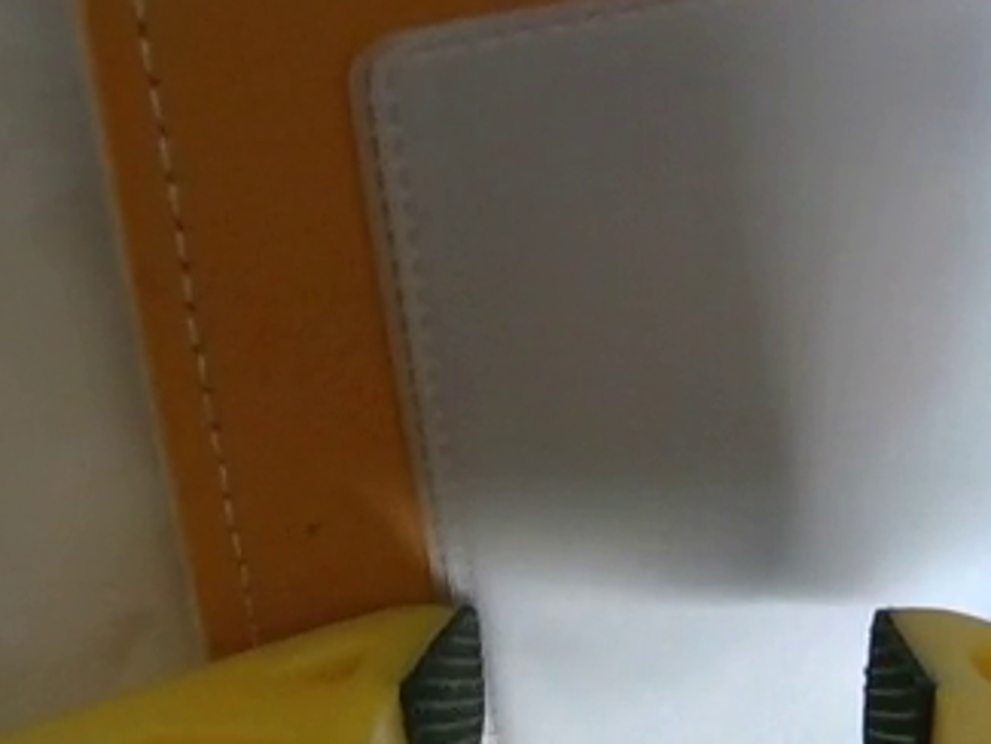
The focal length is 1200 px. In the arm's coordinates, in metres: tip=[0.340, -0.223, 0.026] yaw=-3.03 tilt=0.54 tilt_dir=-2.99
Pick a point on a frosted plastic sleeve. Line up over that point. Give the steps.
Frosted plastic sleeve: pixel (742, 367)
Going straight down, the gripper lands at: (654, 642)
Error right in the picture ≈ 0.007 m
Error up in the picture ≈ 0.023 m
Picture right, in the arm's axes = (cos(yaw), sin(yaw)) = (cos(-3.03), sin(-3.03)) = (-0.994, -0.111)
Picture up, in the arm's axes = (-sin(yaw), cos(yaw)) = (0.111, -0.994)
Move = error right * picture right + error up * picture up = 0.007 * (-0.994, -0.111) + 0.023 * (0.111, -0.994) = (-0.004, -0.024) m
Goal = tip + move = (0.340, -0.223) + (-0.004, -0.024) = (0.336, -0.247) m
Length of the move = sqrt((-0.004)^2 + (-0.024)^2) = 0.024 m
Lined up to begin with (within 0.02 m)? 0.024 >= 0.02, so no
